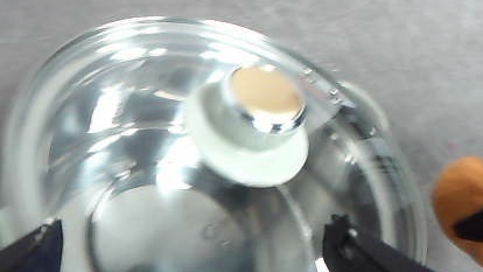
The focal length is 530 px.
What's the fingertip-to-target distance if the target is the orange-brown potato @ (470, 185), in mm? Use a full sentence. Measured at the fingertips, my distance to the orange-brown potato @ (470, 185) is 288 mm.
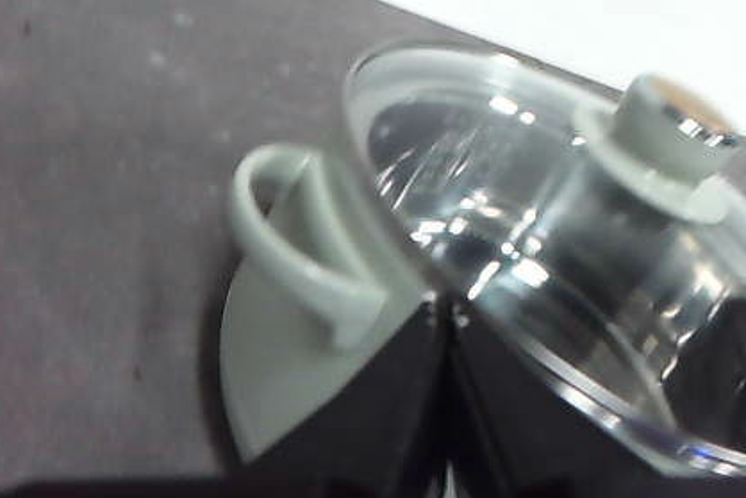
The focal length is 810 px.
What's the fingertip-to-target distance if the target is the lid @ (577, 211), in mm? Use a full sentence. Measured at the fingertips, my distance to the lid @ (577, 211) is 302 mm.
